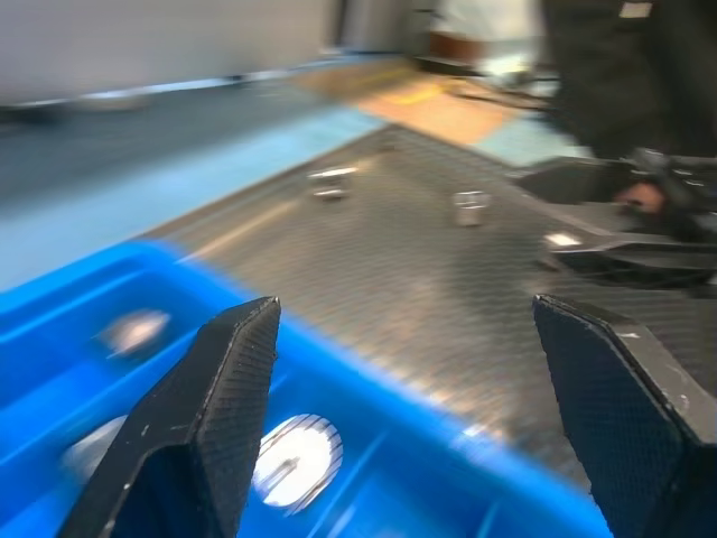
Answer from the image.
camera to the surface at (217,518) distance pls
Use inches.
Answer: The camera is 2.6 inches from the surface at (217,518).
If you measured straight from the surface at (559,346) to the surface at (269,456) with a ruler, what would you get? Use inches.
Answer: I get 6.0 inches.
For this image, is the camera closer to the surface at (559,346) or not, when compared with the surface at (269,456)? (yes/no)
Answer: yes
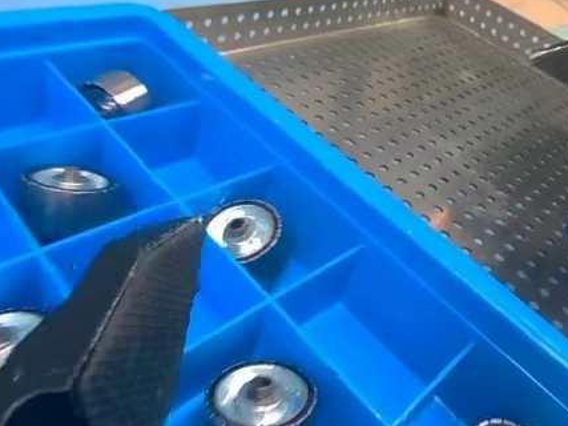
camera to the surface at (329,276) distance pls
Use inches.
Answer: The camera is 8.1 inches from the surface at (329,276).
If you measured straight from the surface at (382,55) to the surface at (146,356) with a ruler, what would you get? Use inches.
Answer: I get 16.4 inches.
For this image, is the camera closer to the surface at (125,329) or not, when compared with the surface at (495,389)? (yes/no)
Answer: yes
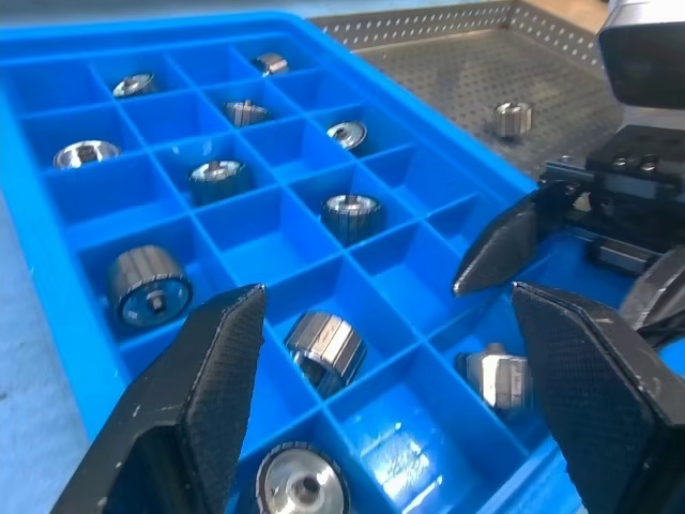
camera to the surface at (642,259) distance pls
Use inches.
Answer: The camera is 6.8 inches from the surface at (642,259).
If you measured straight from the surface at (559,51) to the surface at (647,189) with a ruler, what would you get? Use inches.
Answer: I get 20.0 inches.
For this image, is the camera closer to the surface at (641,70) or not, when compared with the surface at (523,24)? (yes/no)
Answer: yes
